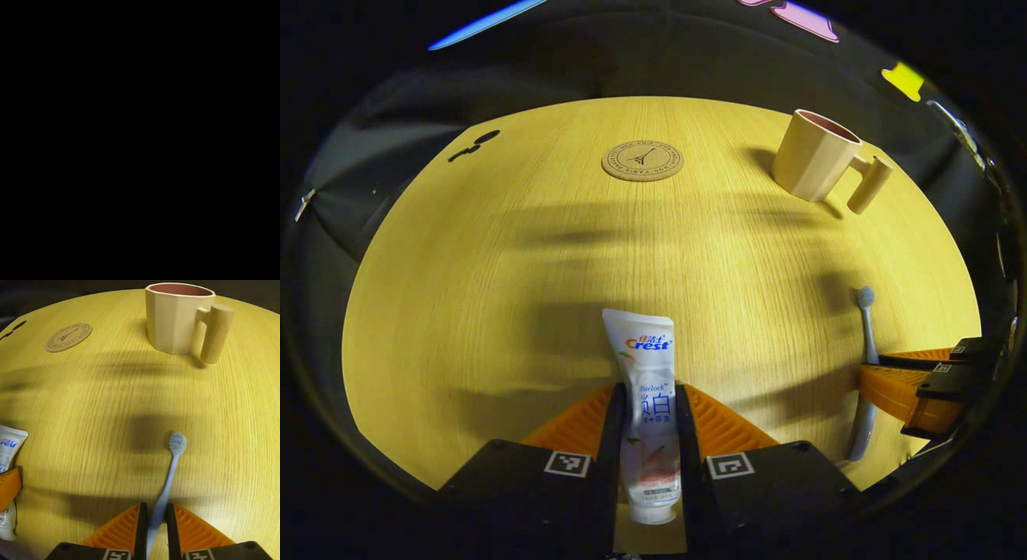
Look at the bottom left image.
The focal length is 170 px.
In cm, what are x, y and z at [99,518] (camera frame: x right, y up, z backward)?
(-4.2, -10.6, -13.3)

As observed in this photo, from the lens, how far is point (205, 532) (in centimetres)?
7.9

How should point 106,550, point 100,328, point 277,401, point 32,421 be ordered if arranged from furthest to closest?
point 100,328
point 32,421
point 277,401
point 106,550

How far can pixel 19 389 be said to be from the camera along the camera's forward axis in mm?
219

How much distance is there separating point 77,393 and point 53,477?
0.368 ft

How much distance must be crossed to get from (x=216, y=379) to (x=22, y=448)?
0.842ft

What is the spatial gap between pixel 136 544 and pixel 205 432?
0.417 feet

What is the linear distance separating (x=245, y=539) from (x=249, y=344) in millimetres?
301

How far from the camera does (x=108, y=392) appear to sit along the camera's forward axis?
18.9cm

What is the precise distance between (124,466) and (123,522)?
6.2 centimetres

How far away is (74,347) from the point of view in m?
0.236

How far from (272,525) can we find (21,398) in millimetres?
375

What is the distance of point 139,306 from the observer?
0.907ft

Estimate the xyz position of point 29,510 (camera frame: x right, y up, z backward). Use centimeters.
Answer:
(-13.6, -11.6, -14.2)

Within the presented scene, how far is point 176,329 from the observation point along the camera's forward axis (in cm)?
16.1

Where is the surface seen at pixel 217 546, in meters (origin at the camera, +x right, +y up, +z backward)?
(0.042, -0.080, -0.061)

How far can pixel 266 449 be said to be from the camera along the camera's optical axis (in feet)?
0.456

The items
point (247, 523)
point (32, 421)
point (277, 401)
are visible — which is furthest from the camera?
point (32, 421)

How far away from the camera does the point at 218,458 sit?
144 mm

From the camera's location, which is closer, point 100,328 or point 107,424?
point 107,424

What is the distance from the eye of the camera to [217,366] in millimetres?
188

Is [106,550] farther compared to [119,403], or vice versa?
[119,403]

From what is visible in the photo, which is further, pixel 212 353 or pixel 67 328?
pixel 67 328
